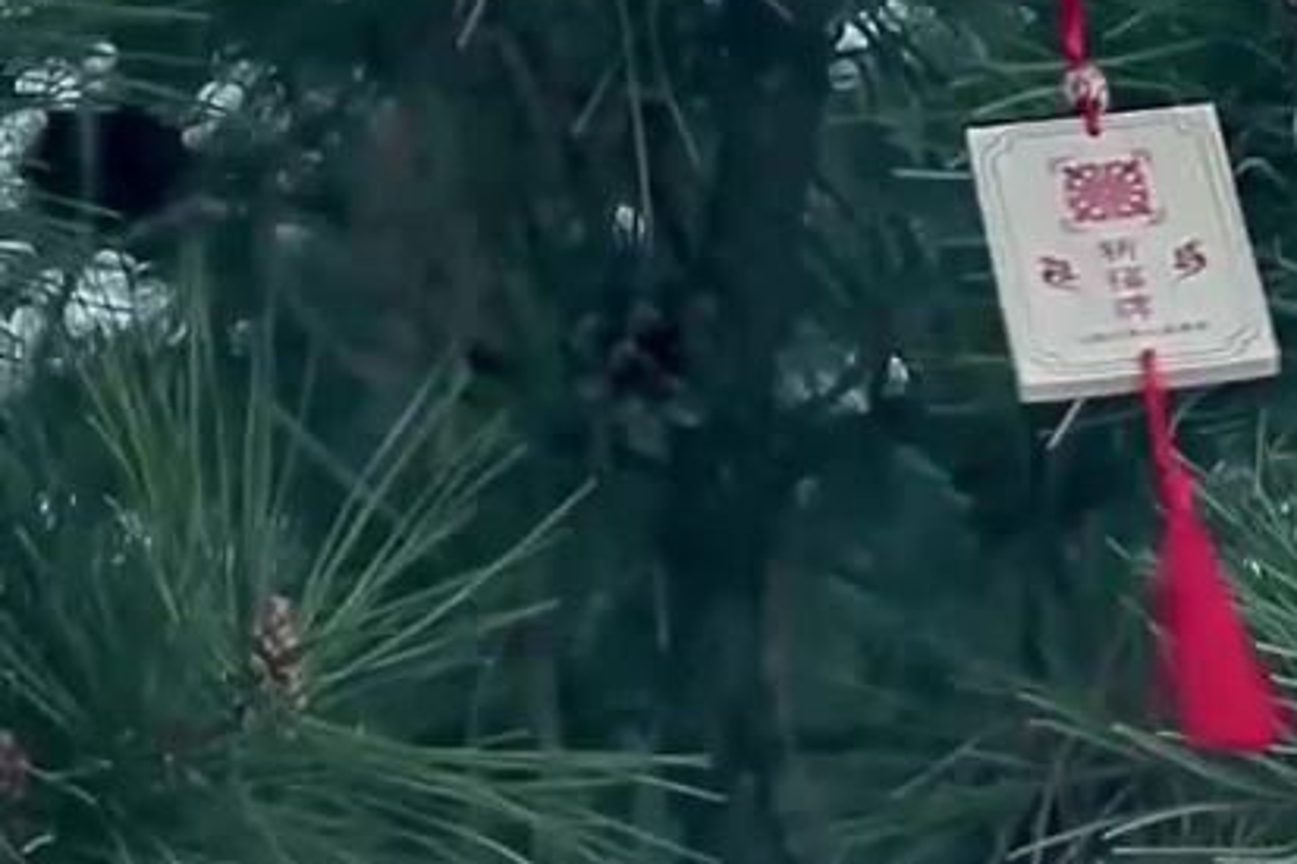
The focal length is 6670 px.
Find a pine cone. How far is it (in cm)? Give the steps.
Location: (635, 372)
Edges: (610, 309), (664, 453)
Size in the image = √((664 - 610)² + (453 - 309)²) = 154 px
Physical size ≈ 4.4 cm
Depth = focal length · physical size / size in the image = 6670 · 4.4 / 154 = 190.6 cm
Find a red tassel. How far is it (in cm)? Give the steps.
Location: (1201, 614)
Edges: (1141, 356), (1235, 749)
Size in the image = √((1235 - 1141)² + (749 - 356)²) = 404 px
Physical size ≈ 10.1 cm
Depth = focal length · physical size / size in the image = 6670 · 10.1 / 404 = 166.8 cm
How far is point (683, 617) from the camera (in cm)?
189.9
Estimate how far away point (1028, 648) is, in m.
1.884
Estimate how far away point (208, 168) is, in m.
1.901
